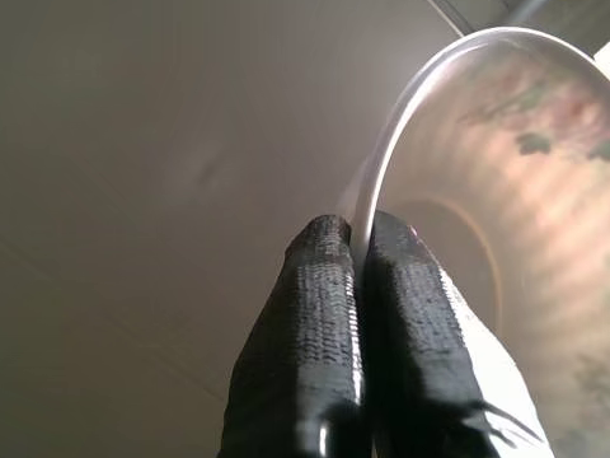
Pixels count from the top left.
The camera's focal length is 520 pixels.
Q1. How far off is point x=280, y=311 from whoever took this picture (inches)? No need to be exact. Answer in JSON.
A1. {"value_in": 3}

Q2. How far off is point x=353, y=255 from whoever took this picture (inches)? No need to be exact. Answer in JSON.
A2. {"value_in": 3}

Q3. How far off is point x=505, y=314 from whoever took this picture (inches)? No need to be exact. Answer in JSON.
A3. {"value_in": 7}

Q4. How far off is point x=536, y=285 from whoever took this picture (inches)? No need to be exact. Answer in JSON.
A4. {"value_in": 7}

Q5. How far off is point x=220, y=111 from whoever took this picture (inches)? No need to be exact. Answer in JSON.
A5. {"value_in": 10}

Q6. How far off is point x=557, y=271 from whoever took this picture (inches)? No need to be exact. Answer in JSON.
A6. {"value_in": 7}

